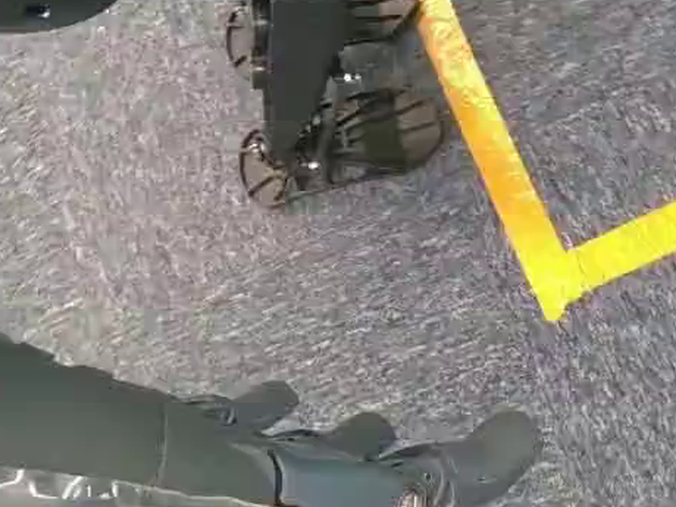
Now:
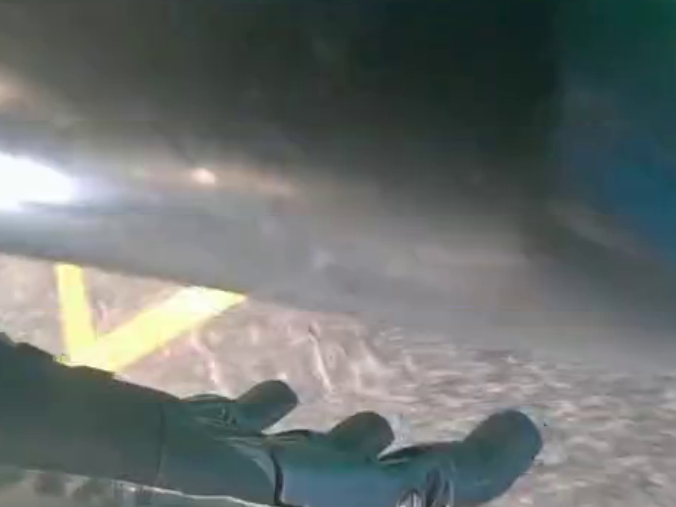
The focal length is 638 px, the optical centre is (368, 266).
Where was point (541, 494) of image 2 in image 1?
hidden
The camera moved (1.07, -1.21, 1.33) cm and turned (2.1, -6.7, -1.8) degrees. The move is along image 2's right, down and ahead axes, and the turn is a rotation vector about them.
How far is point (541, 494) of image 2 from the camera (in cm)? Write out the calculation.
In image 1: hidden, so can't triangulate
Estimated depth ≈ 31.6 cm
